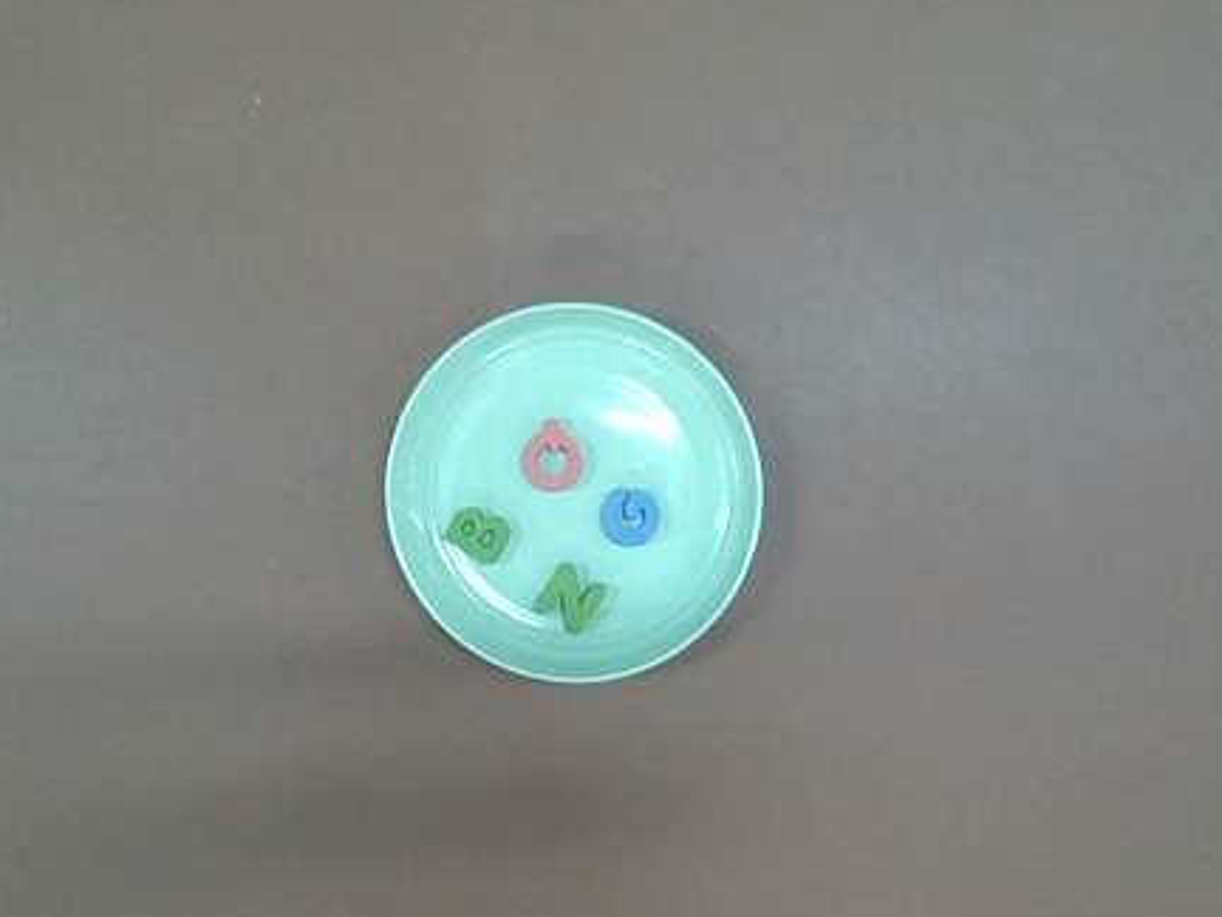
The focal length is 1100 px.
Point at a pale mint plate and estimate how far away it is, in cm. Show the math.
Pixel: (685, 408)
Edges: (386, 493), (765, 493)
Span in pixels = 765 - 386 = 379 px
Real span ≈ 20.1 cm
Distance from the camera = focal length · real span / span in pixels = 1100 · 20.1 / 379 = 58.3 cm
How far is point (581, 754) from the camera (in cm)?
62.0
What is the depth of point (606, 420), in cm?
58.9
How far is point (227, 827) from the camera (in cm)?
63.1
